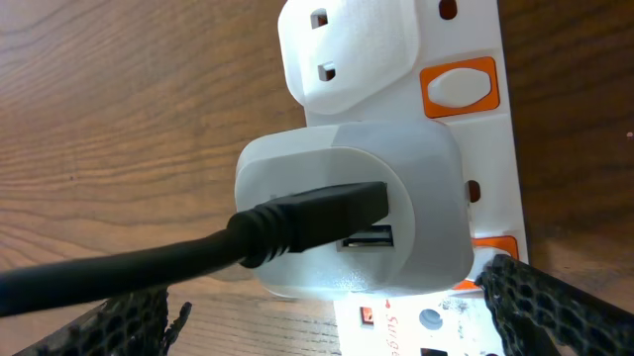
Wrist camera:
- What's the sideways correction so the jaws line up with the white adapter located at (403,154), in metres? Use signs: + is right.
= +0.021
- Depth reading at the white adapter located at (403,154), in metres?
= 0.073
